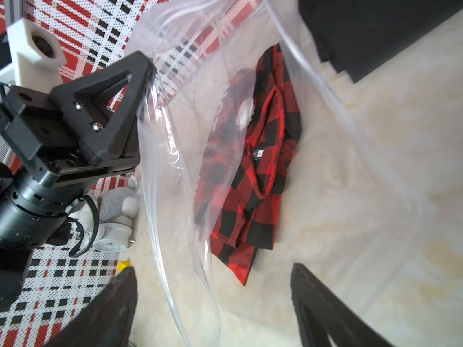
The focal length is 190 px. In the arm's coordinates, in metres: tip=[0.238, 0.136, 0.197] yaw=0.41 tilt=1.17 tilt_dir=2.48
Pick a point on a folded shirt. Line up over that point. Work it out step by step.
Folded shirt: pixel (259, 168)
Going straight down, the gripper lands at: (343, 281)
Offset right in the picture ≈ -0.063 m
Offset up in the picture ≈ 0.141 m
Picture right, in the arm's axes = (cos(yaw), sin(yaw)) = (cos(0.41), sin(0.41)) = (0.917, 0.399)
Picture up, in the arm's axes = (-sin(yaw), cos(yaw)) = (-0.399, 0.917)
Move = offset right · picture right + offset up · picture up = -0.063 · (0.917, 0.399) + 0.141 · (-0.399, 0.917) = (-0.114, 0.104) m
Target = tip + move = (0.238, 0.136) + (-0.114, 0.104) = (0.124, 0.240) m
Distance to move = √((-0.114)² + 0.104²) = 0.154 m
Already lined up (within 0.02 m)? 0.154 ≥ 0.02, so no
